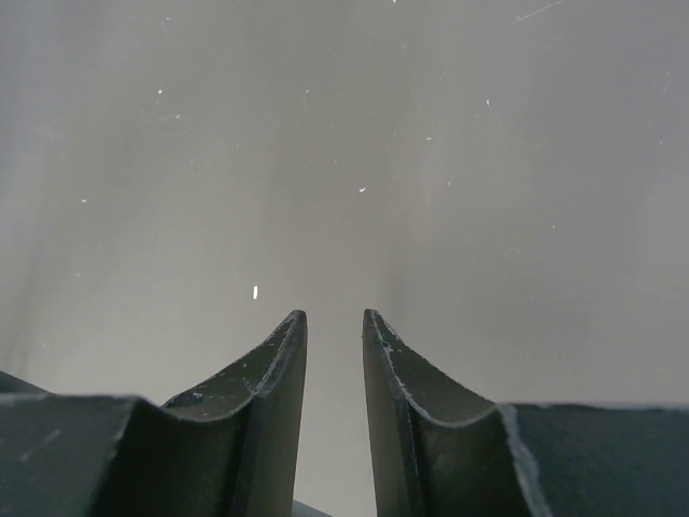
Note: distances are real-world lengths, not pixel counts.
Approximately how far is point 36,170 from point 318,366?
0.25 m

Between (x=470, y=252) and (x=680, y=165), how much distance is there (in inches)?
4.12

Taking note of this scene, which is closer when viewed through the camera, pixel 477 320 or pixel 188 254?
pixel 477 320

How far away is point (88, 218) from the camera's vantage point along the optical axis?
0.29 metres

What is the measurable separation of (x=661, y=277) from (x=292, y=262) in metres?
0.19

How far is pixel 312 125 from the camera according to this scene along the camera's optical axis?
0.802 ft

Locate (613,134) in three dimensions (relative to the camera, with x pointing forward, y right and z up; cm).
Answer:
(20.5, 13.2, 6.3)

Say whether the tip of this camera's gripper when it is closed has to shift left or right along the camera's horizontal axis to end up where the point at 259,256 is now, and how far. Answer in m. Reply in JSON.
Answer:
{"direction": "left", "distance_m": 0.048}

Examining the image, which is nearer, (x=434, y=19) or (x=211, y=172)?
(x=434, y=19)

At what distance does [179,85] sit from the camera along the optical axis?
266 millimetres

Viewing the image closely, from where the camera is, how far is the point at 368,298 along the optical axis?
241 mm

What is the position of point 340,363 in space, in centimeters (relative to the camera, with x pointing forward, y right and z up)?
(24.7, -0.2, -5.9)

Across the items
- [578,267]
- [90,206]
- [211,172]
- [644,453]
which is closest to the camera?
[644,453]

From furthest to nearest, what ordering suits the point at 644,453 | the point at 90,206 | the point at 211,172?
the point at 90,206 → the point at 211,172 → the point at 644,453

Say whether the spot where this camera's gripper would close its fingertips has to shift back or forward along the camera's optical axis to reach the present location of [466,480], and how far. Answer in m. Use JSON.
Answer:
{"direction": "back", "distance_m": 0.107}

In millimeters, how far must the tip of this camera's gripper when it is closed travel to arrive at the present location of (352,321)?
96

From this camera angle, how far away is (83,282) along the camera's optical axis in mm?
292

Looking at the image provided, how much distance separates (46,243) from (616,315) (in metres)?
0.36

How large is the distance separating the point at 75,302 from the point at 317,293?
0.18 m

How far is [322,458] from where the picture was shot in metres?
0.25

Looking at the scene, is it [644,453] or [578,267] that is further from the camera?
[578,267]

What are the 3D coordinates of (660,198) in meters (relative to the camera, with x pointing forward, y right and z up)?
(0.201, 0.153, 0.031)

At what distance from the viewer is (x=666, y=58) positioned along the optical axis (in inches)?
7.79

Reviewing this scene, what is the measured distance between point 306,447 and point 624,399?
0.18 m

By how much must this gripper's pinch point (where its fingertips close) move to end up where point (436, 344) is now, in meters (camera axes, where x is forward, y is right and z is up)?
(0.083, 0.054, -0.025)

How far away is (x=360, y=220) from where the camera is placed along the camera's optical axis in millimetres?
240

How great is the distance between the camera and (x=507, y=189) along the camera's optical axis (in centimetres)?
21.9
